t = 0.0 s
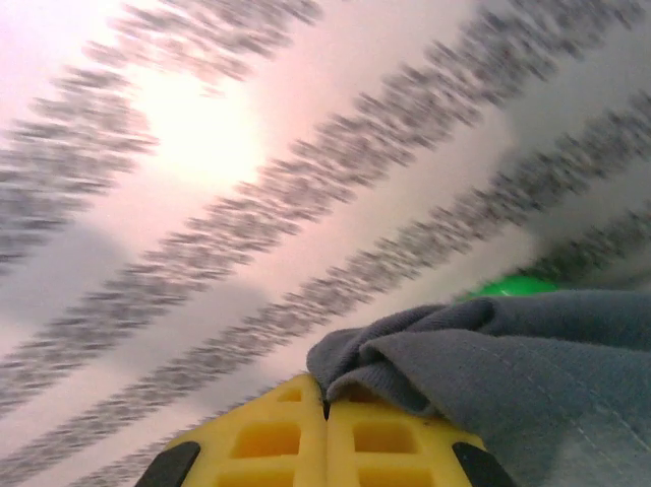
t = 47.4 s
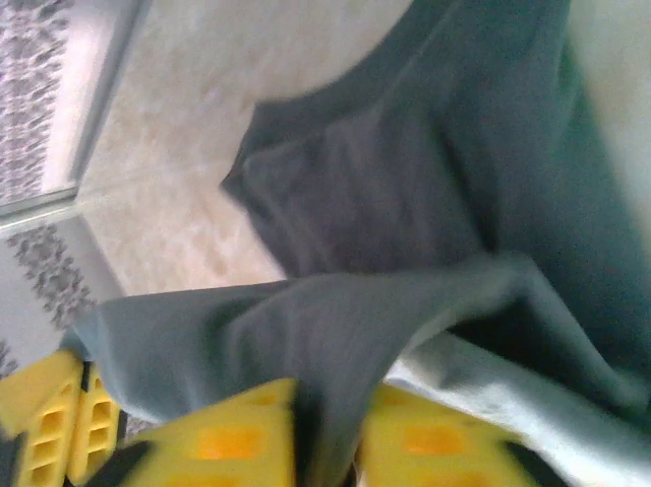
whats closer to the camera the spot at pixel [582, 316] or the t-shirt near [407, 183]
The spot at pixel [582, 316]

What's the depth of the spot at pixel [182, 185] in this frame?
389 mm

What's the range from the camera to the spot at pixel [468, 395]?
163 mm

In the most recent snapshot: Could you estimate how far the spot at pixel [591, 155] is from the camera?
158 mm

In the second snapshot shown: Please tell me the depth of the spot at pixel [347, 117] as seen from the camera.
227 mm

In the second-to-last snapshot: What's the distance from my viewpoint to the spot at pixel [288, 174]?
334 mm

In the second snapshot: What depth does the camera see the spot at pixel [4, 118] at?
418 mm

